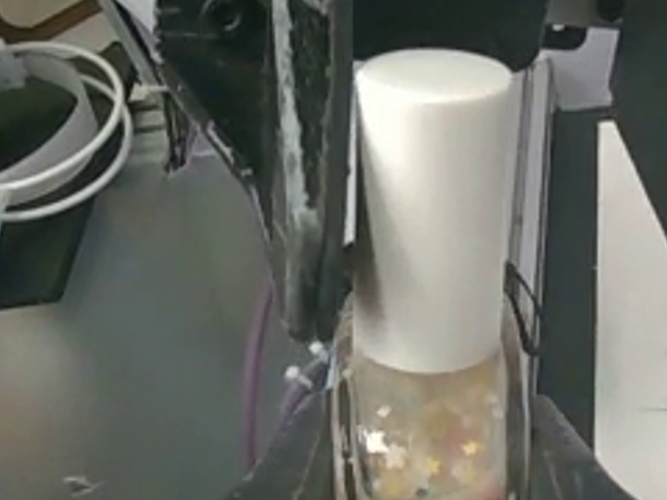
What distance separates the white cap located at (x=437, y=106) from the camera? It's 10.2 centimeters away.
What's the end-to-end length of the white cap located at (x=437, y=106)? 3.3 centimeters or so.
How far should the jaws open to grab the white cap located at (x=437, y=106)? My estimate is 1.4 centimeters.
